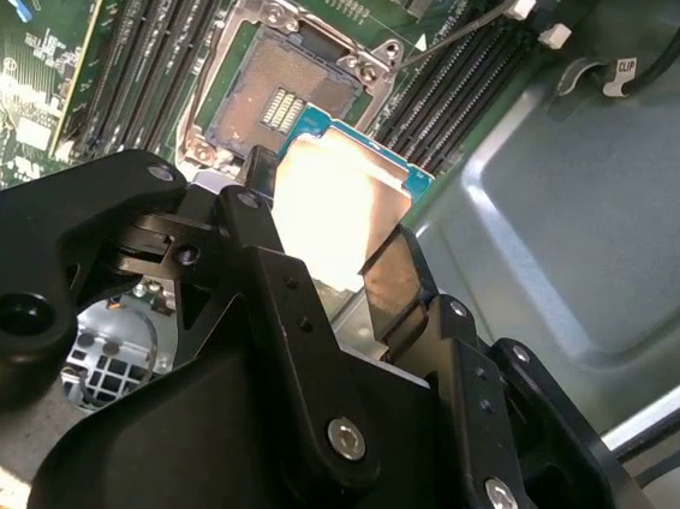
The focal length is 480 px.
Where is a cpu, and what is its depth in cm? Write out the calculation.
Pixel: (334, 210)
Endpoints: (278, 169), (387, 236)
Apparent span = √((387 − 278)² + (236 − 169)²) = 128 px
Actual span ≈ 4.0 cm
Depth = focal length × actual span ÷ apparent span = 480 × 4.0 ÷ 128 = 15.0 cm
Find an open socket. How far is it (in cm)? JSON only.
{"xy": [279, 94], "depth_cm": 21.0}
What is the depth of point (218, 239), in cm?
10.4
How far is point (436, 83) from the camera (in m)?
0.21
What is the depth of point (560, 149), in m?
0.19
